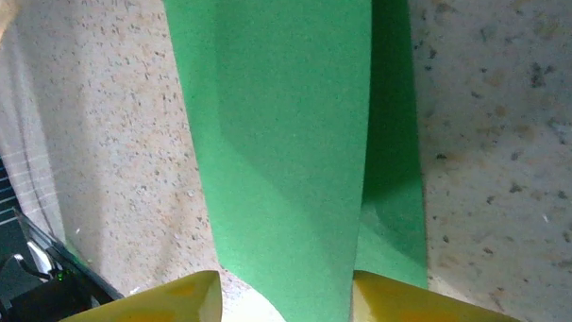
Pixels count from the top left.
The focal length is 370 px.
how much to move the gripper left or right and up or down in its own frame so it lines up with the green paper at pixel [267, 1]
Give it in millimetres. Go 4 mm left and 64 mm up.
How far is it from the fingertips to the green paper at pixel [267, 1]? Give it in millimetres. 79 mm away.
